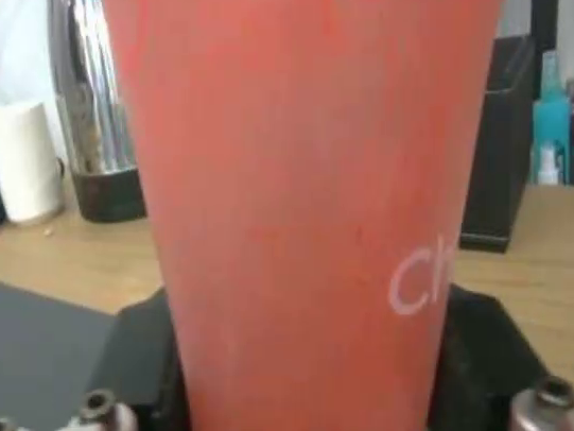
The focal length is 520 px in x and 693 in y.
1. how far away is pixel column 29, row 330 from the camera in this shot
roughly 38.9 cm
2. I'm trying to figure out if pixel column 501, row 87 or pixel column 74, row 16 is closer to the camera. Which?
pixel column 501, row 87
3. Is the camera closer to pixel column 7, row 55 than to pixel column 498, row 268? Answer yes or no.
no
4. Is pixel column 106, row 143 nearer to the camera than pixel column 508, row 202, or the other way round?
pixel column 508, row 202
5. Give me the direct distance from pixel column 74, row 16 to pixel column 7, row 55.
roughly 42.6 cm
6. If you stretched a string from pixel column 29, row 330 straight to pixel column 106, row 143, how long would it be?
roughly 19.3 cm
